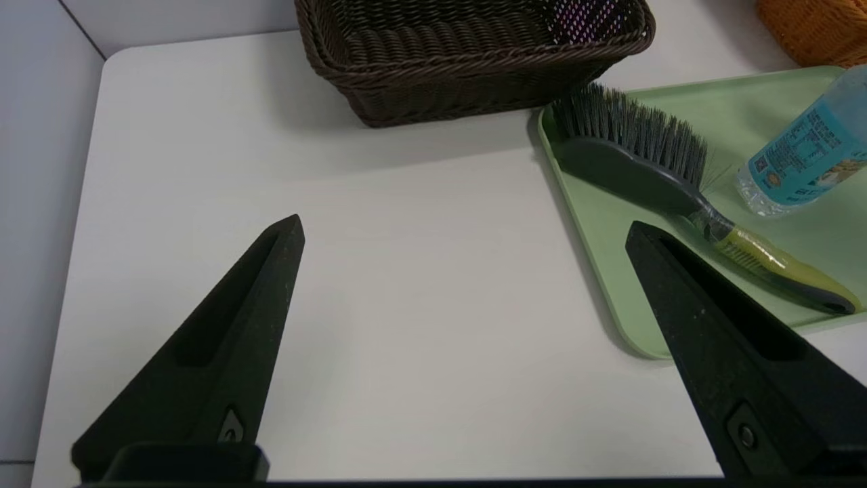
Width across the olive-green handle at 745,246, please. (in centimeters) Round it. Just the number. 3
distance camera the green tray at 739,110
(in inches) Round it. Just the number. 18
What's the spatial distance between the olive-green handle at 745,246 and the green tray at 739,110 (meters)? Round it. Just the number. 0.19
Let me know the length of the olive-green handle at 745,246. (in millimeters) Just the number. 115
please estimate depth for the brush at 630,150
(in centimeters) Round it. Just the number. 37
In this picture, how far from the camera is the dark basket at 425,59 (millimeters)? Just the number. 335
